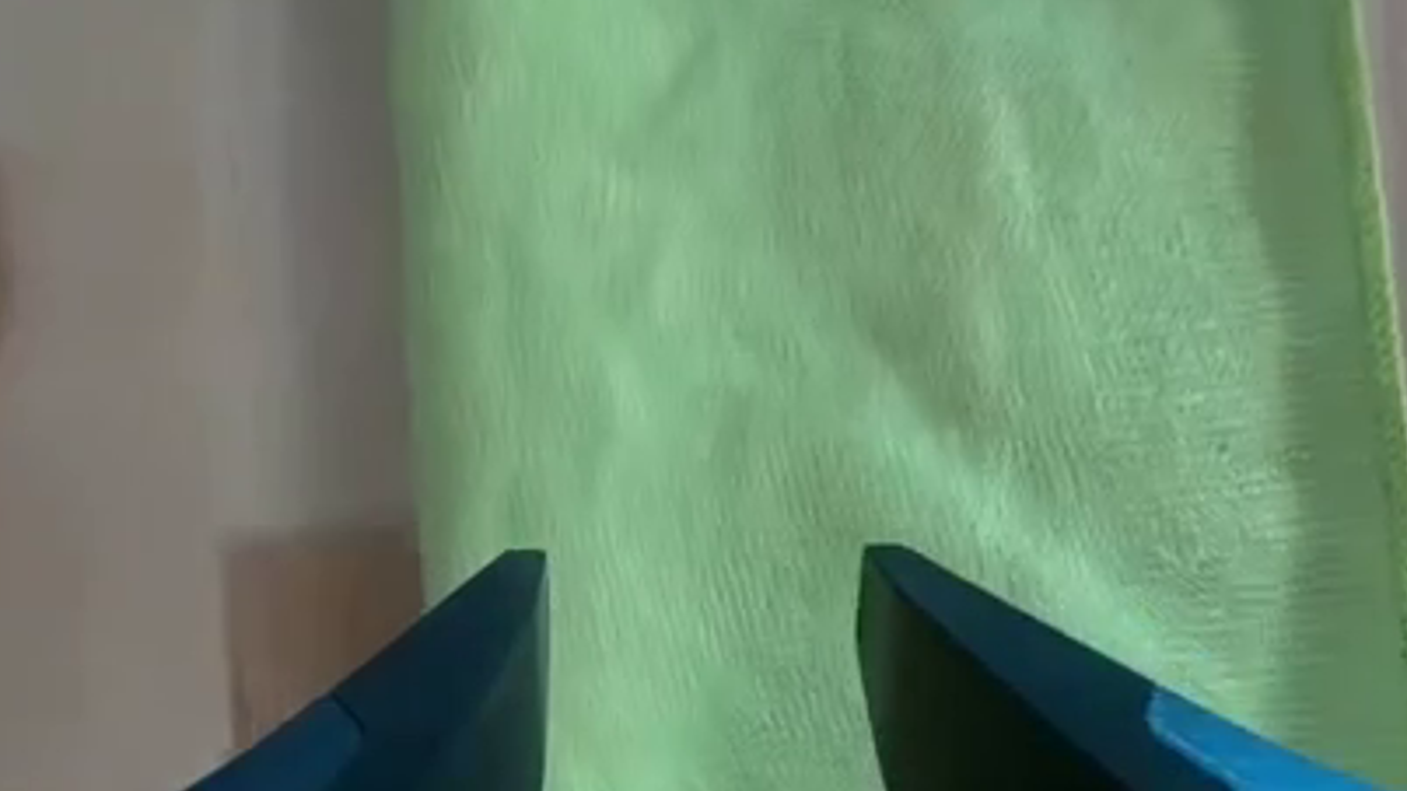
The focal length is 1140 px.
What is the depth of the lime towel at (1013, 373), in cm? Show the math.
Physical size: about 14.5 cm
Opposite edges: (419, 413), (1393, 348)
Size in pixels = sqrt((1393 - 419)^2 + (413 - 348)^2) = 976 px
Distance from the camera = focal length * physical size / size in pixels = 1140 * 14.5 / 976 = 16.9 cm
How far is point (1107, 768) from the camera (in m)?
0.064
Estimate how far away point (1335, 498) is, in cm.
16.5
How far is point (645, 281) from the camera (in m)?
0.170
